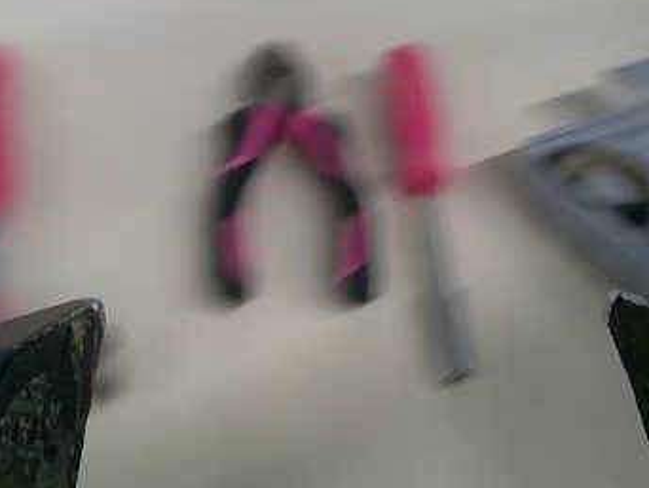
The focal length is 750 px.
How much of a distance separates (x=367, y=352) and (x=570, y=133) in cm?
14.4

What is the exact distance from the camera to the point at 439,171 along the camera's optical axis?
0.922 feet

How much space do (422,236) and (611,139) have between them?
106mm

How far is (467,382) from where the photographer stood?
0.723 feet

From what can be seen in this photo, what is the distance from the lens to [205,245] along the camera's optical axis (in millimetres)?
243

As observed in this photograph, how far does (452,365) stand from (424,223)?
0.199 feet

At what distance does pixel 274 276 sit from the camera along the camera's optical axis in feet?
0.787

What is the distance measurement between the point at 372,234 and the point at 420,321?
3.6 cm

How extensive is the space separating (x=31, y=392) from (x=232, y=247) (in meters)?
0.161

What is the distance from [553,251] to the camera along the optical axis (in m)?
0.270

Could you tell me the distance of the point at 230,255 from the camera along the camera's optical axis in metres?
0.234

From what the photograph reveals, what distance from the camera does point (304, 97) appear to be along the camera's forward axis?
0.987 ft

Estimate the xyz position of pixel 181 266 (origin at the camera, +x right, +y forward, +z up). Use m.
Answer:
(-0.044, 0.236, -0.007)

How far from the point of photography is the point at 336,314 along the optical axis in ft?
0.766

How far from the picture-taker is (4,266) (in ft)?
0.731

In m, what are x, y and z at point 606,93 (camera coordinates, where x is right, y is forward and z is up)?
(0.126, 0.338, 0.067)

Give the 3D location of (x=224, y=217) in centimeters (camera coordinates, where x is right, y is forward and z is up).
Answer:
(-3.1, 24.2, 0.9)
